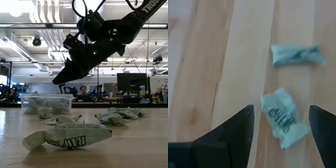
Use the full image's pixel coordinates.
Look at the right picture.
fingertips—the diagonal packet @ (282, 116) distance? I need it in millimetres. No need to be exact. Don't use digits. Thirty-two millimetres
